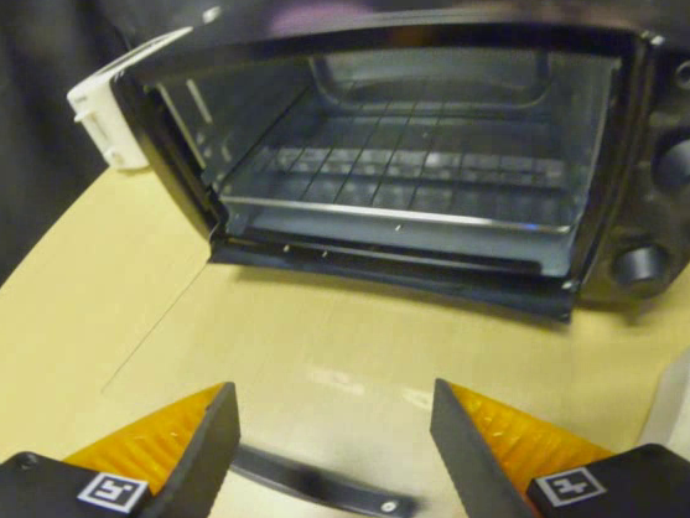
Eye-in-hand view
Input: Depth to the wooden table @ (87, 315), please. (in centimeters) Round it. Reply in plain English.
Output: It's 34 cm away.
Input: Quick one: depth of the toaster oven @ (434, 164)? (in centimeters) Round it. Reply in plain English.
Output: Maybe 30 cm.
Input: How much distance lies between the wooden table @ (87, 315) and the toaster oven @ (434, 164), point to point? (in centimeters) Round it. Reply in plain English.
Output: It comes to 35 cm.
